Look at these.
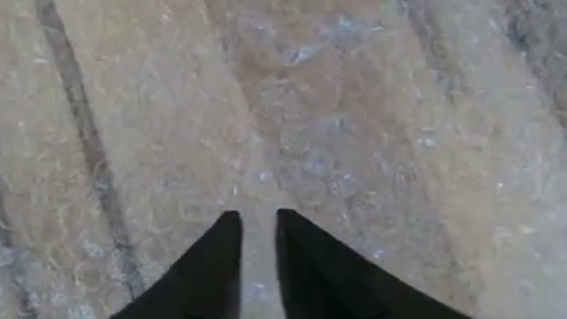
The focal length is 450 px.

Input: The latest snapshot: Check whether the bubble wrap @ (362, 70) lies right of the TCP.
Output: Yes.
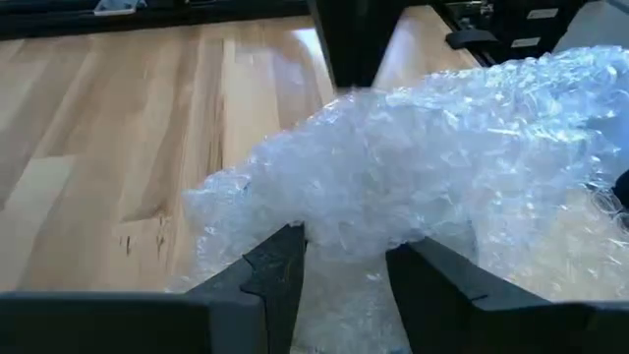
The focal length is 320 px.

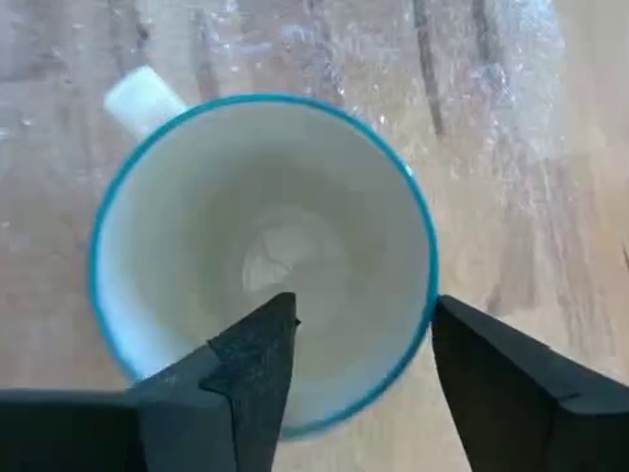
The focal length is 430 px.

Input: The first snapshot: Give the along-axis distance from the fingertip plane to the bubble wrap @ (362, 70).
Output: The bubble wrap @ (362, 70) is 49 mm ahead.
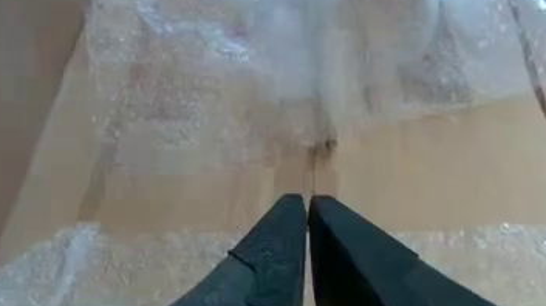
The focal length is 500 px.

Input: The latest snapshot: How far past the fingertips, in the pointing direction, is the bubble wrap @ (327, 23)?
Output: Roughly 279 mm.
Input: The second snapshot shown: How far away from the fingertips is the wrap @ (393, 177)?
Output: It's 29 mm.
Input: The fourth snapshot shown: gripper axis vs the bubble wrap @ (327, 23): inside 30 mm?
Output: No.
